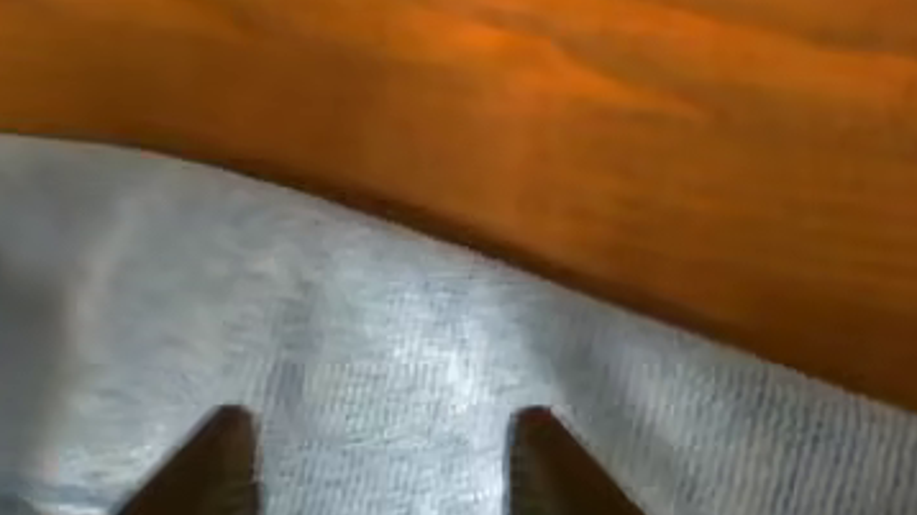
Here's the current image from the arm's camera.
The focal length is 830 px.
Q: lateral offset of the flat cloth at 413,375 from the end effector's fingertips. right 0.007m
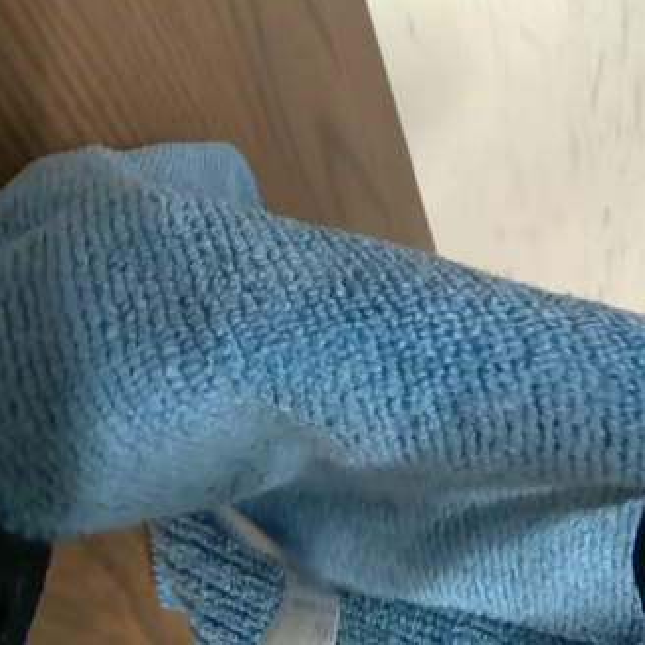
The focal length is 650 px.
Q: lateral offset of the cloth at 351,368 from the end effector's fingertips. right 0.003m
